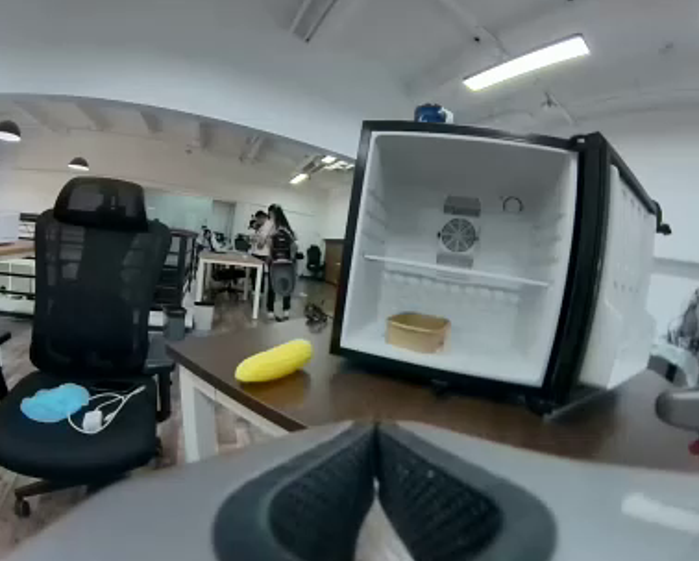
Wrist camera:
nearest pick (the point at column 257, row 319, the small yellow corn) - the small yellow corn
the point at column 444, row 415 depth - 1.3 feet
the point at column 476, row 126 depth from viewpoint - 1.4 feet
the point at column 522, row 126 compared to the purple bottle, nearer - not in view
